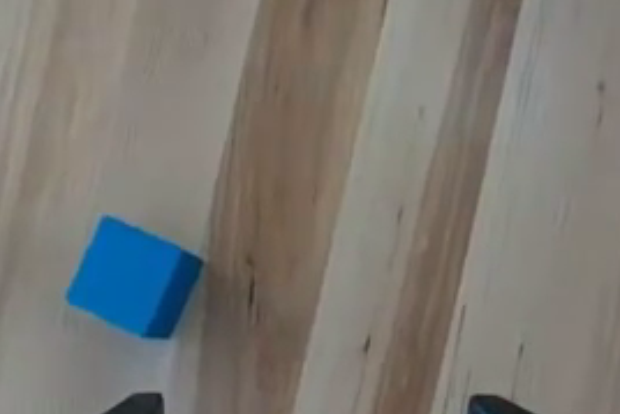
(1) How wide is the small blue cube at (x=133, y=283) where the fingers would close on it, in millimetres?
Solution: It's about 37 mm across.
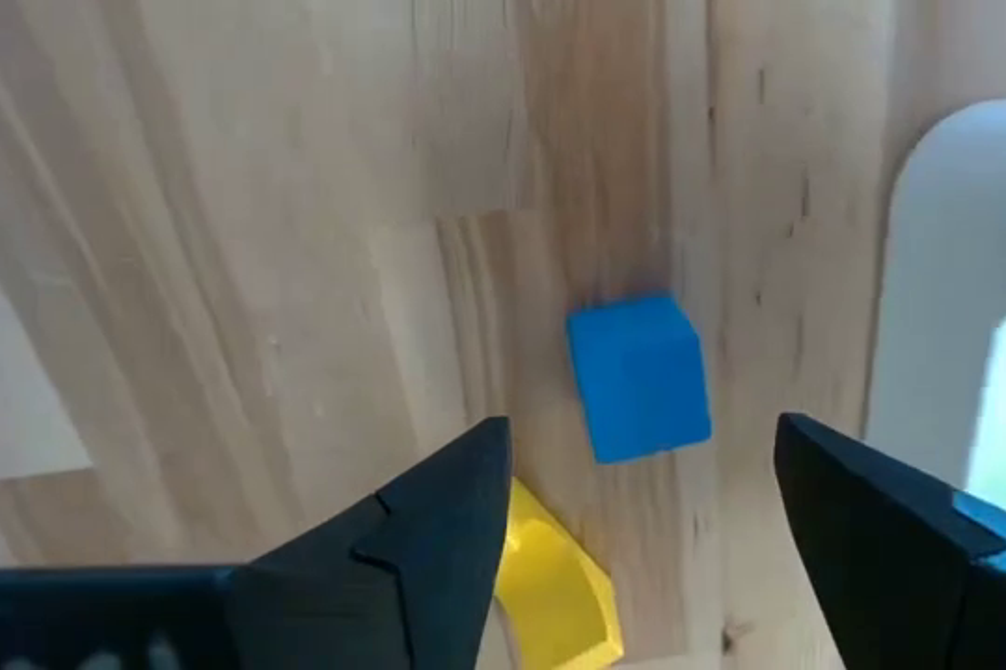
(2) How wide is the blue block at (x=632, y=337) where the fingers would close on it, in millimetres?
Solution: It's about 29 mm across.
